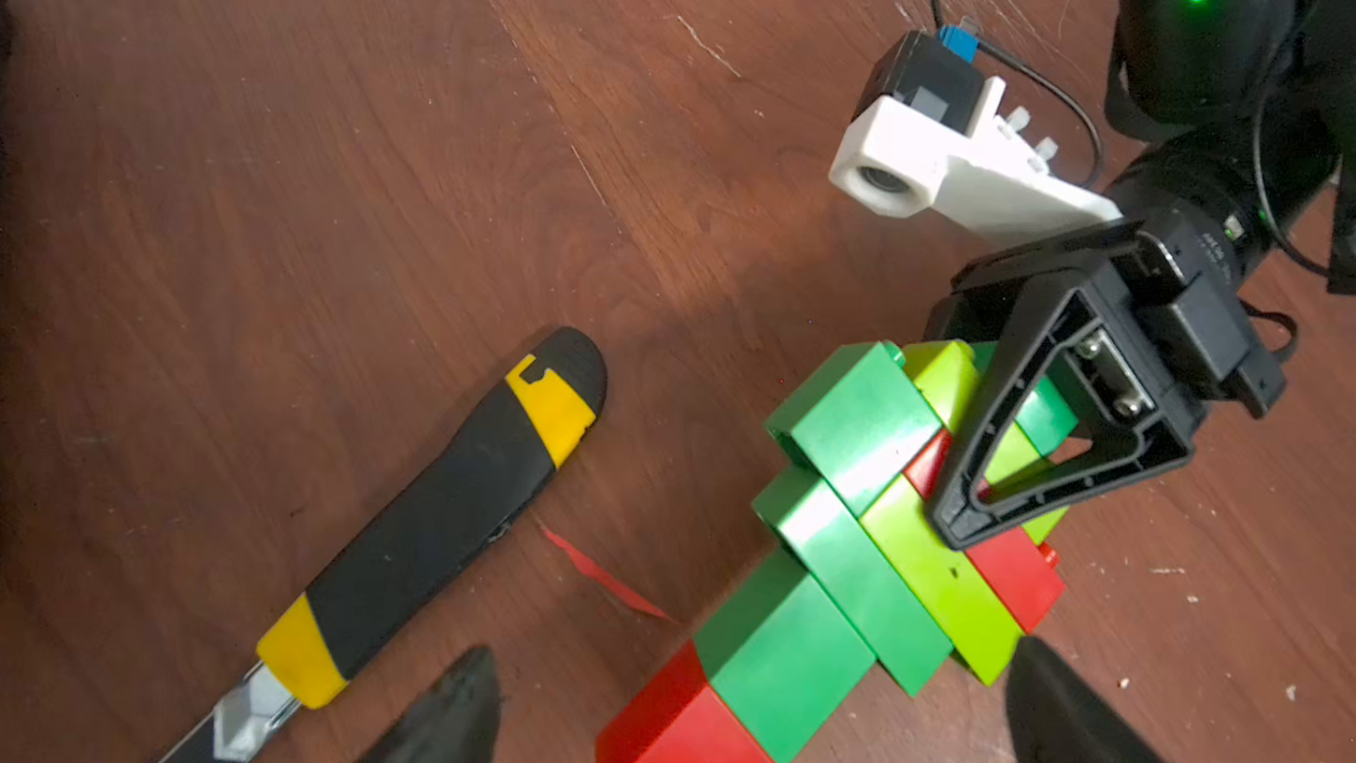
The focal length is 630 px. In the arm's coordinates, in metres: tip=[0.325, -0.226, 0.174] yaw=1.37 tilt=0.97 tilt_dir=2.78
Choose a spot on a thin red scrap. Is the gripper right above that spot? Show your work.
Thin red scrap: at (604, 577)
Going straight down, the gripper lands at: (682, 655)
Gap right in the picture ≈ -0.023 m
Gap up in the picture ≈ 0.024 m
Picture right, in the arm's axes = (cos(yaw), sin(yaw)) = (cos(1.37), sin(1.37)) = (0.199, 0.980)
Picture up, in the arm's axes = (-sin(yaw), cos(yaw)) = (-0.980, 0.199)
Move = gap right × picture right + gap up × picture up = -0.023 × (0.199, 0.980) + 0.024 × (-0.980, 0.199) = (-0.028, -0.018) m
Target = tip + move = (0.325, -0.226) + (-0.028, -0.018) = (0.297, -0.244) m
Length of the move = √((-0.028)² + (-0.018)²) = 0.033 m
Lined up (within 0.02 m)? 0.033 ≥ 0.02, so no
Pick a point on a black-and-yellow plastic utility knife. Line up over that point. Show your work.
Black-and-yellow plastic utility knife: at (420, 531)
Going straight down, the gripper lands at: (682, 655)
Gap right in the picture ≈ -0.087 m
Gap up in the picture ≈ 0.035 m
Picture right, in the arm's axes = (cos(yaw), sin(yaw)) = (cos(1.37), sin(1.37)) = (0.199, 0.980)
Picture up, in the arm's axes = (-sin(yaw), cos(yaw)) = (-0.980, 0.199)
Move = gap right × picture right + gap up × picture up = -0.087 × (0.199, 0.980) + 0.035 × (-0.980, 0.199) = (-0.052, -0.078) m
Target = tip + move = (0.325, -0.226) + (-0.052, -0.078) = (0.273, -0.304) m
Length of the move = √((-0.052)² + (-0.078)²) = 0.094 m
Lined up already (within 0.02 m)? 0.094 ≥ 0.02, so no
